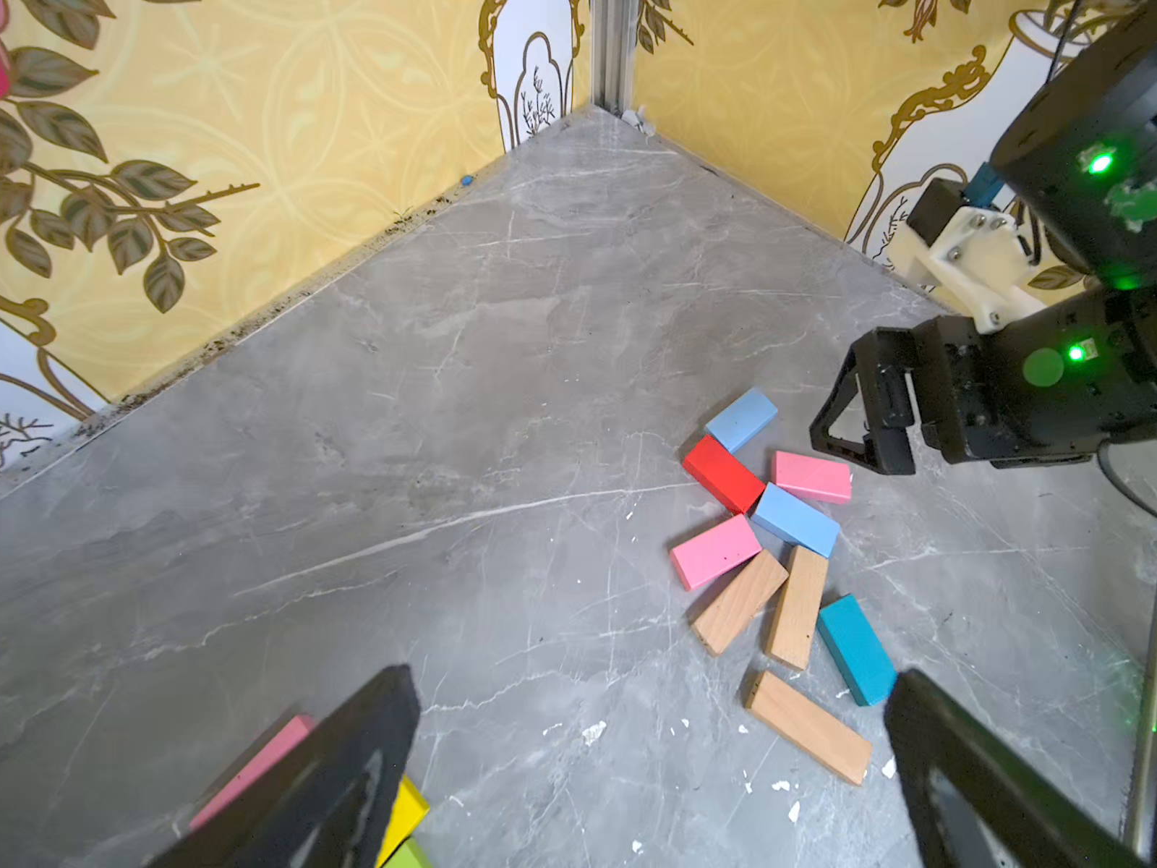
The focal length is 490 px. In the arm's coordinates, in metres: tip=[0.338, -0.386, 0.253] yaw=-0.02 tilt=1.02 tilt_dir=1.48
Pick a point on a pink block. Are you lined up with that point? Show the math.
Pink block: pixel (713, 552)
Spot straight below the gripper: (598, 723)
Error right in the image ≈ 0.076 m
Error up in the image ≈ 0.097 m
Image right, in the arm's axes = (cos(yaw), sin(yaw)) = (cos(-0.02), sin(-0.02)) = (1.000, -0.020)
Image up, in the arm's axes = (-sin(yaw), cos(yaw)) = (0.020, 1.000)
Move = error right × image right + error up × image up = 0.076 × (1.000, -0.020) + 0.097 × (0.020, 1.000) = (0.078, 0.095) m
Target = tip + move = (0.338, -0.386) + (0.078, 0.095) = (0.416, -0.291) m
Distance to move = √(0.078² + 0.095²) = 0.123 m
Lined up (within 0.02 m)? 0.123 ≥ 0.02, so no
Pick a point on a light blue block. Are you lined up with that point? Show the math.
Light blue block: pixel (785, 516)
Spot straight below the gripper: (598, 723)
Error right in the image ≈ 0.134 m
Error up in the image ≈ 0.124 m
Image right, in the arm's axes = (cos(yaw), sin(yaw)) = (cos(-0.02), sin(-0.02)) = (1.000, -0.020)
Image up, in the arm's axes = (-sin(yaw), cos(yaw)) = (0.020, 1.000)
Move = error right × image right + error up × image up = 0.134 × (1.000, -0.020) + 0.124 × (0.020, 1.000) = (0.136, 0.121) m
Target = tip + move = (0.338, -0.386) + (0.136, 0.121) = (0.474, -0.265) m
Distance to move = √(0.136² + 0.121²) = 0.182 m
Lined up (within 0.02 m)? 0.182 ≥ 0.02, so no
